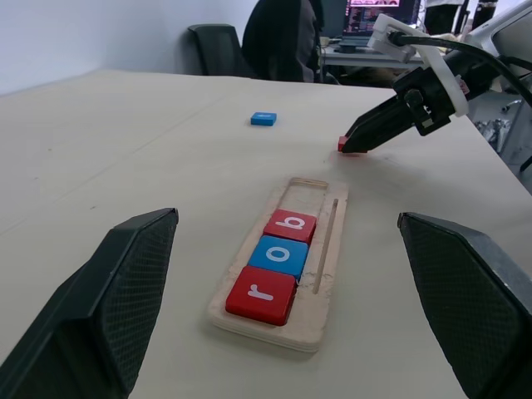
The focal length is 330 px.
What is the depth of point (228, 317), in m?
0.154
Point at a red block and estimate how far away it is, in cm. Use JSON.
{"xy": [261, 295], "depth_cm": 16.1}
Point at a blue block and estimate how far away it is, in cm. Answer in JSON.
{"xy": [281, 255], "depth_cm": 18.6}
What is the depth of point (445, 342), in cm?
7.6
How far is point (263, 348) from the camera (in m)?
0.148
